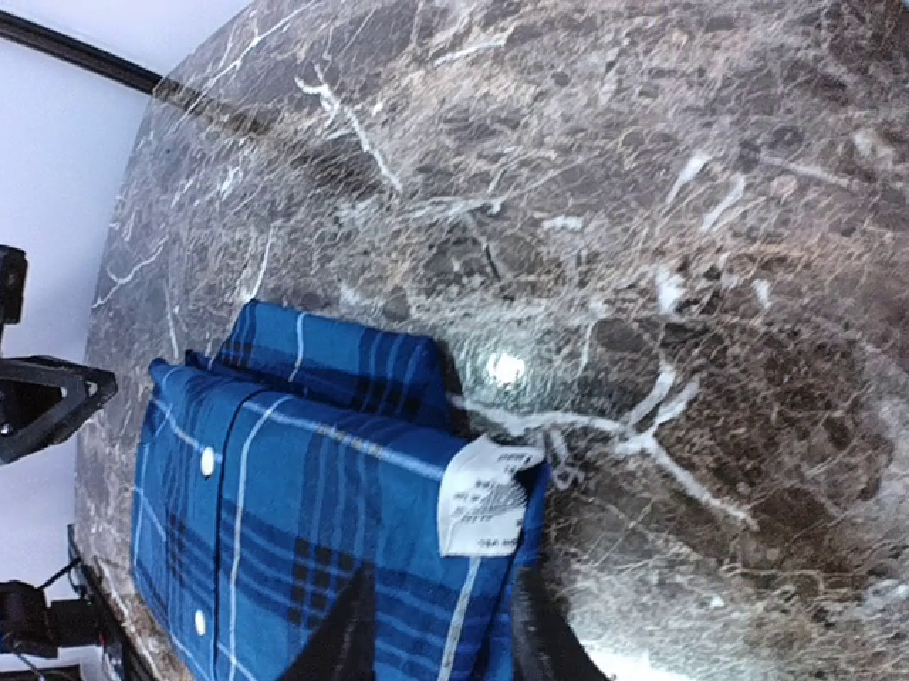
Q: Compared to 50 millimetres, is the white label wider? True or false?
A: false
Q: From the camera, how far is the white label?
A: 131 millimetres
